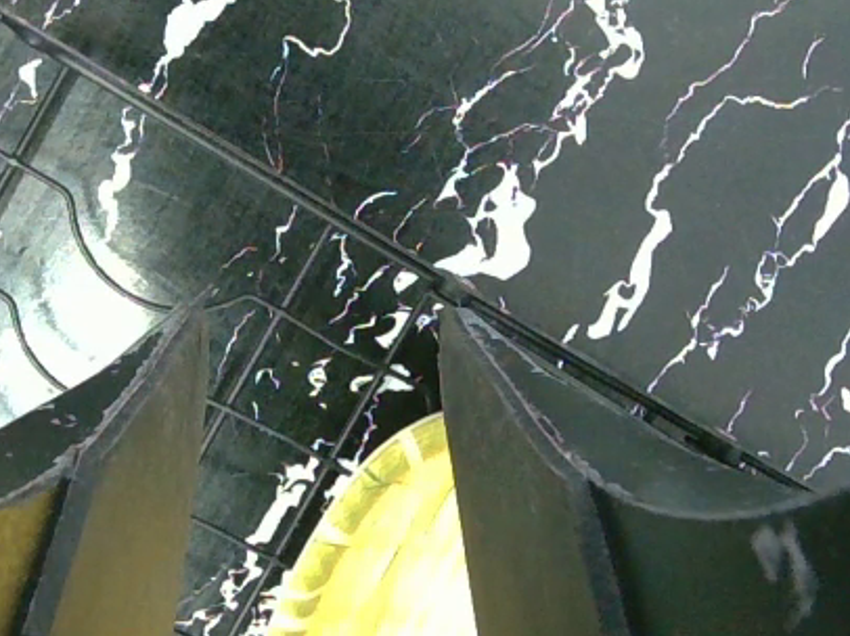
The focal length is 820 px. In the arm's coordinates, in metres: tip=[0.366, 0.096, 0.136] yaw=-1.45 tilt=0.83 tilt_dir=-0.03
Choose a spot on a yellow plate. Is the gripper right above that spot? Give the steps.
Yellow plate: at (371, 632)
Going straight down, the gripper lands at: (264, 257)
Gap right in the image ≈ 0.029 m
Gap up in the image ≈ -0.114 m
Image right, in the arm's axes = (cos(yaw), sin(yaw)) = (cos(-1.45), sin(-1.45)) = (0.121, -0.993)
Image up, in the arm's axes = (-sin(yaw), cos(yaw)) = (0.993, 0.121)
Move = gap right * image right + gap up * image up = 0.029 * (0.121, -0.993) + (-0.114) * (0.993, 0.121) = (-0.110, -0.043) m
New position = tip + move = (0.366, 0.096) + (-0.110, -0.043) = (0.256, 0.053) m
Length of the move = sqrt((-0.110)^2 + (-0.043)^2) = 0.118 m
Lined up (within 0.02 m)? 0.118 >= 0.02, so no
